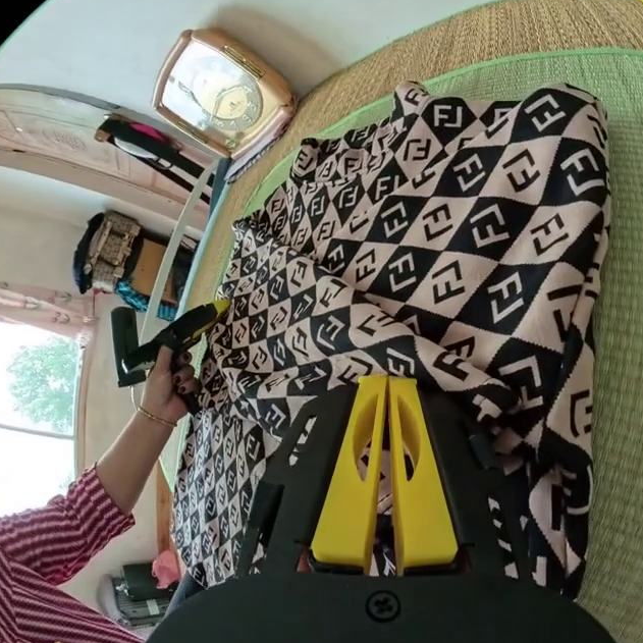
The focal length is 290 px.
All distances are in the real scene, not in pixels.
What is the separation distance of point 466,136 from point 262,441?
1.133 feet

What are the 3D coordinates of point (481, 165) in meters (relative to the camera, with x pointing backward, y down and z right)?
(-0.167, -0.114, 0.101)

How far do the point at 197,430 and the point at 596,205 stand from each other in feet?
1.784

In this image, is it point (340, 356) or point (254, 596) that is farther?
point (340, 356)

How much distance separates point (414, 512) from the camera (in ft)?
0.188

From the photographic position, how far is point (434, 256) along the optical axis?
183 mm

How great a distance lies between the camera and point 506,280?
0.451ft

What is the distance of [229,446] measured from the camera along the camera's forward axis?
1.128 feet

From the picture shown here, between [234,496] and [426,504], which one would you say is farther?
[234,496]

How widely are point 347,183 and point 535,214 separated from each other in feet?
0.688

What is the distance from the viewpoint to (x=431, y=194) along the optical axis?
0.652 feet

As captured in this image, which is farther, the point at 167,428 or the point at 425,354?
the point at 167,428

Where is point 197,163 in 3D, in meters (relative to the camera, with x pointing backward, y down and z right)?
(-0.961, -0.587, -0.468)

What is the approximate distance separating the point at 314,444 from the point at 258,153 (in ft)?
2.658

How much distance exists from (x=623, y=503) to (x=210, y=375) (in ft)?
1.538

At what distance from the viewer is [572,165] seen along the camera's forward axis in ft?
0.357

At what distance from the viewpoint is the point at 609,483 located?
2.82 inches

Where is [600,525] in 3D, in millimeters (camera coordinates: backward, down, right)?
(-66, 89, 129)

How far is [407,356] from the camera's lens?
14.7 cm

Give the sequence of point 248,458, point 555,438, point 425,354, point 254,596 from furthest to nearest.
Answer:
point 248,458 → point 425,354 → point 555,438 → point 254,596

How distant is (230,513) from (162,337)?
248mm

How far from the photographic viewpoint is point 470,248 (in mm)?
160

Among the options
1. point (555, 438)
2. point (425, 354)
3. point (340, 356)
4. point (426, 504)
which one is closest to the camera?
point (426, 504)
